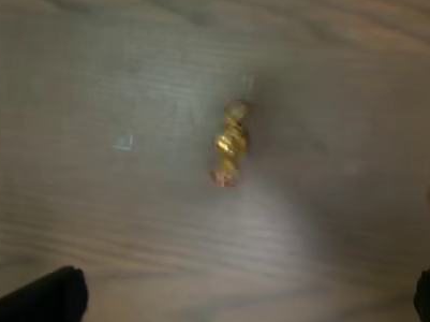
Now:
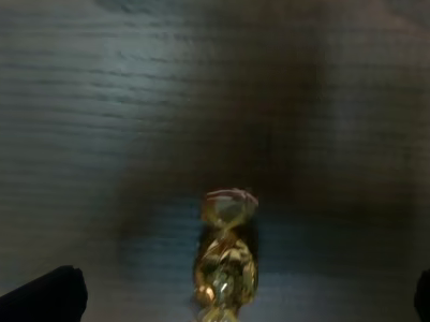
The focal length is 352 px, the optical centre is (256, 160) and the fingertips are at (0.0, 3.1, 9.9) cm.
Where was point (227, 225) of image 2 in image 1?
[234, 118]
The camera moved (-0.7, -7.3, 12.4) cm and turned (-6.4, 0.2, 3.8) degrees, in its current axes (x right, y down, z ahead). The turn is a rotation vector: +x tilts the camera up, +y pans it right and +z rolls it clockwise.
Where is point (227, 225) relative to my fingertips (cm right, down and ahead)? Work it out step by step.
Same point in image 1: (234, 118)
Lens distortion: small
Corrected for the turn = (234, 118) rotated by (6.4, -0.2, -3.8) degrees = (228, 79)
Parallax in y = 79 - 225 = -146 px
Pixels from centre = 79 - 160 = -81 px
Depth = (focal length * move down - pixels from centre * move ahead) / parallax = (352 * (-7.3) - (-81) * 12.4) / (-146) = (-2569.6 - (-1004.4)) / (-146) = -1565.2 / (-146) = 10.7 cm
Right of the camera = (x - centre x) * depth / focal length = (227 - 256) * 10.7 / 352 = -0.9 cm
Down from the camera = (y - centre y) * depth / focal length = (225 - 160) * 10.7 / 352 = 2.0 cm
Offset = (right, down, depth) - fingertips = (-0.9, 2.0, 10.7) - (0.0, 3.1, 9.9) = (-0.9, -1.1, 0.8) cm
Between the fingers? maybe
